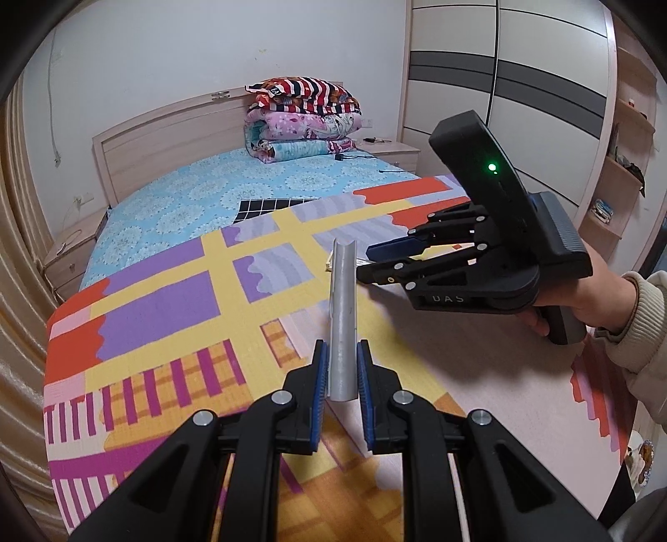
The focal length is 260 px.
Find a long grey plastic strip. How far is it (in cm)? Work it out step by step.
Pixel: (344, 313)
Edges: (330, 320), (356, 320)
Span in the image = 356 − 330 = 26 px
Actual span ≈ 1.4 cm
Distance = focal length × actual span ÷ span in the image = 260 × 1.4 ÷ 26 = 14.0 cm
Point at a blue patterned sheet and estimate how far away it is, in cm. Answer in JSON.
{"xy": [200, 196], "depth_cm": 96.4}
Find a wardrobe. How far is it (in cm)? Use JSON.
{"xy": [500, 104], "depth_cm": 117.0}
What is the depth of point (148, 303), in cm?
19.3
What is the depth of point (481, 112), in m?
1.324
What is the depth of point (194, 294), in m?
0.205
